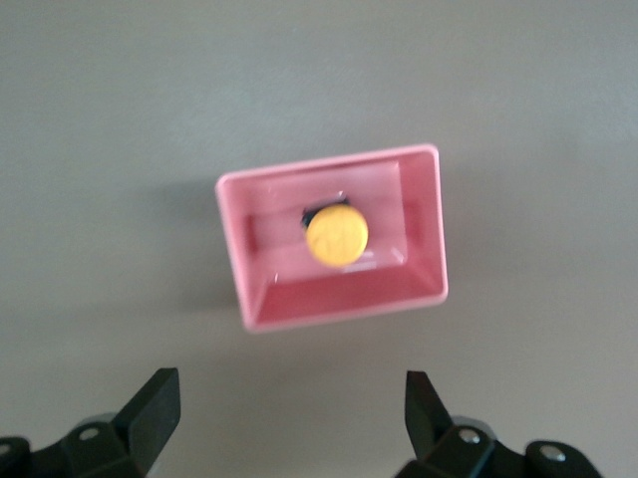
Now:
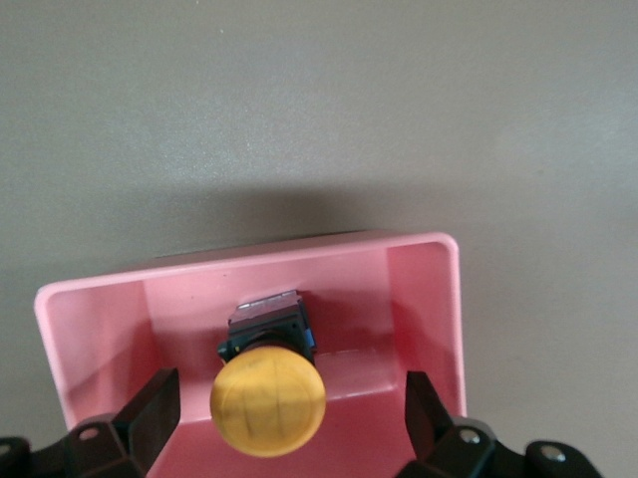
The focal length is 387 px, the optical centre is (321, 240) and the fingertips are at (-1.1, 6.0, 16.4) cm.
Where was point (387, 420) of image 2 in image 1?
[400, 276]
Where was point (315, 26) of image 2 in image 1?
[353, 24]
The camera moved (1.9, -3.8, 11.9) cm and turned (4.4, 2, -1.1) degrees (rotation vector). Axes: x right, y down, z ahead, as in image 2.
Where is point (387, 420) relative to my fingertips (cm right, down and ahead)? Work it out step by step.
Match in image 1: (400, 276)
Lens distortion: small
With the camera's turn undone = (400, 276) rotated by (-4.4, -2, 1.1) degrees = (386, 307)
Shift in y = 307 − 420 = -113 px
Pixels from centre = 307 − 240 = 67 px
Depth = (focal length × move down − pixels from centre × move ahead) / shift = (387 × (-3.8) − 67 × 11.9) / (-113) = (-1470.6 − 797.3) / (-113) = -2267.9 / (-113) = 20.1 cm
Right of the camera = (x − centre x) × depth / focal length = (387 − 321) × 20.1 / 387 = 3.4 cm
Down from the camera = (y − centre y) × depth / focal length = (420 − 240) × 20.1 / 387 = 9.3 cm
From the fingertips = (right, down, depth) − fingertips = (3.4, 9.3, 20.1) − (-1.1, 6.0, 16.4) = (4.5, 3.3, 3.7) cm
Between the fingers? no
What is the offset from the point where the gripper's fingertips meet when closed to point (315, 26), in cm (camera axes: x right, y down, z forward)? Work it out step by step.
Match in image 1: (353, 24)
Lens distortion: small
With the camera's turn undone = (353, 24) rotated by (-4.4, -2, 1.1) degrees = (342, 62)
Shift in y = 62 − 26 = 36 px
Pixels from centre = 62 − 240 = -178 px
Depth = (focal length × move down − pixels from centre × move ahead) / shift = (387 × (-3.8) − (-178) × 11.9) / 36 = (-1470.6 − (-2118.2)) / 36 = 647.6 / 36 = 18.0 cm
Right of the camera = (x − centre x) × depth / focal length = (315 − 321) × 18.0 / 387 = -0.3 cm
Down from the camera = (y − centre y) × depth / focal length = (26 − 240) × 18.0 / 387 = -10.0 cm
From the fingertips = (right, down, depth) − fingertips = (-0.3, -10.0, 18.0) − (-1.1, 6.0, 16.4) = (0.8, -16.0, 1.6) cm
Between the fingers? no
